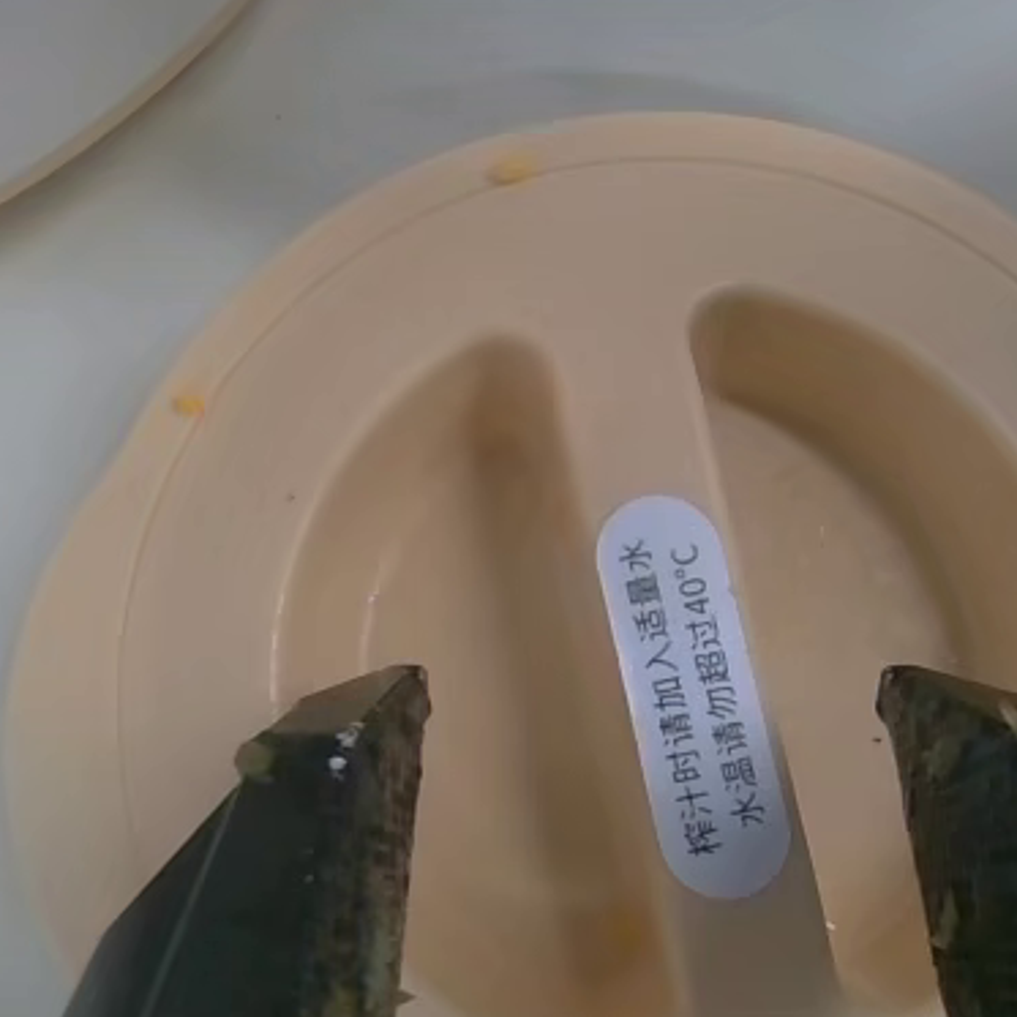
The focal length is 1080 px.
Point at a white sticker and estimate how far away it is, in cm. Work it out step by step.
Pixel: (712, 783)
Endpoints: (647, 496), (739, 895)
Apparent span = sqrt((739 - 647)^2 + (895 - 496)^2) = 409 px
Actual span: about 3.9 cm
Depth = focal length * actual span / apparent span = 1080 * 3.9 / 409 = 10.3 cm
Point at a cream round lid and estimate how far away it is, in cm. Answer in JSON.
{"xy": [647, 423], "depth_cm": 11.2}
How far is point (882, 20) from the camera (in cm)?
15.0
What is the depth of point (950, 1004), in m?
0.09
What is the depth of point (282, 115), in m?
0.15
